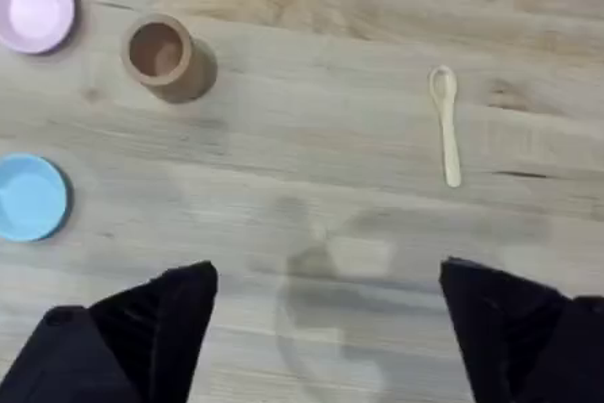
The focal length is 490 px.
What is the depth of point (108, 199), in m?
0.46
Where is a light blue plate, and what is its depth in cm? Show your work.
Position in the image: (23, 200)
Opposite edges: (24, 154), (24, 241)
Apparent size = 241 - 154 = 87 px
Actual size ≈ 7.8 cm
Depth = focal length * actual size / apparent size = 490 * 7.8 / 87 = 43.9 cm
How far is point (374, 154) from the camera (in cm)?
45.9
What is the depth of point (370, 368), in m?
0.46
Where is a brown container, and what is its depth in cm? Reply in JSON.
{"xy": [170, 62], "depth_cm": 44.0}
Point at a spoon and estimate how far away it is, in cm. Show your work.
Position in the image: (443, 95)
Opposite edges: (441, 65), (448, 184)
Apparent size = sqrt((448 - 441)^2 + (184 - 65)^2) = 119 px
Actual size ≈ 11.1 cm
Depth = focal length * actual size / apparent size = 490 * 11.1 / 119 = 45.7 cm
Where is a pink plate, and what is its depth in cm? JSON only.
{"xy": [29, 22], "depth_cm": 44.9}
